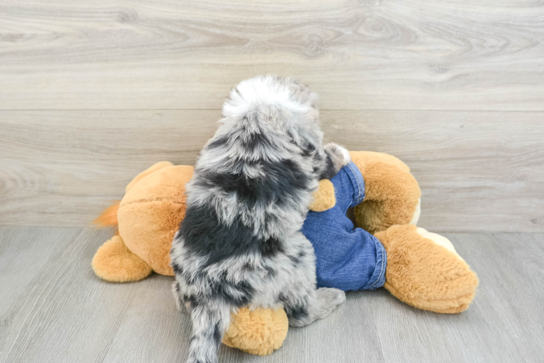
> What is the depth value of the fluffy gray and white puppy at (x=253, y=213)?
roughly 48.0cm
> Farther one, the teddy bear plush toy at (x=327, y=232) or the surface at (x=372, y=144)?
the surface at (x=372, y=144)
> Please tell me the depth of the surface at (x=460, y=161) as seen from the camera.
roughly 65.9cm
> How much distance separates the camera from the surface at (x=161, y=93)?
roughly 64.1cm
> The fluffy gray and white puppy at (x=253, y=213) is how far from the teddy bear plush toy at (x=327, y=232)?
roughly 10.9cm
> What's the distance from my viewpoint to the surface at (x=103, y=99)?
roughly 64.9cm
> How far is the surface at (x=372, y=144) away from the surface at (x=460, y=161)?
roughly 11.6cm
